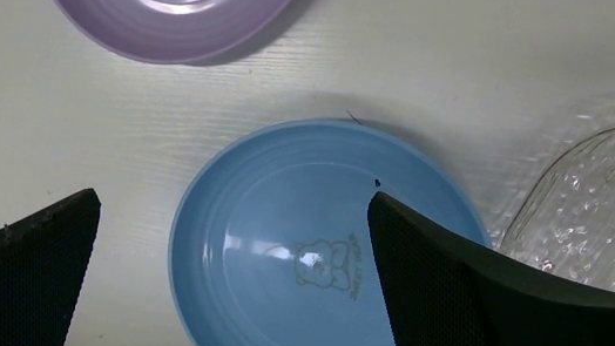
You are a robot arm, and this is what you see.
1. Does a forward translation of 0.03 metres carry the gripper's fingertips past the point level with the blue plate at (x=277, y=292)?
Options: Yes | No
No
2. gripper right or left of the blue plate at (x=277, y=292)?
Options: right | left
left
